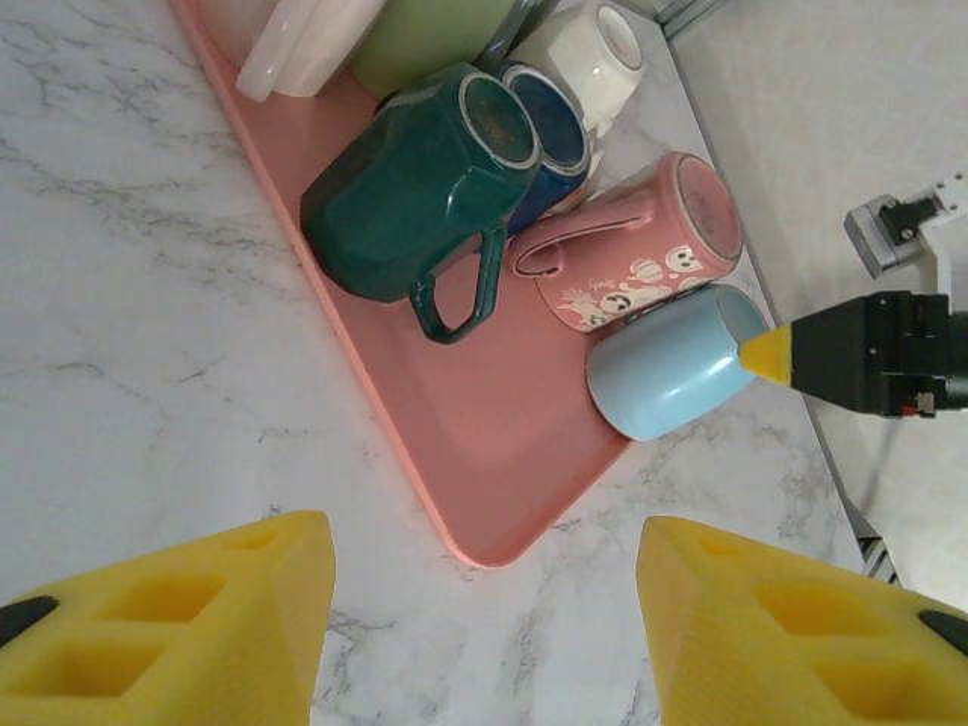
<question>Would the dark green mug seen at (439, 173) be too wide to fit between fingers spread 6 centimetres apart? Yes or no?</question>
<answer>yes</answer>
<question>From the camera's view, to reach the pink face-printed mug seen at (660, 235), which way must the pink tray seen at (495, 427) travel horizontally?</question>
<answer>right</answer>
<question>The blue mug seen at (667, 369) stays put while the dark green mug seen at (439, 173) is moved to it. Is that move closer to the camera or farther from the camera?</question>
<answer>farther</answer>
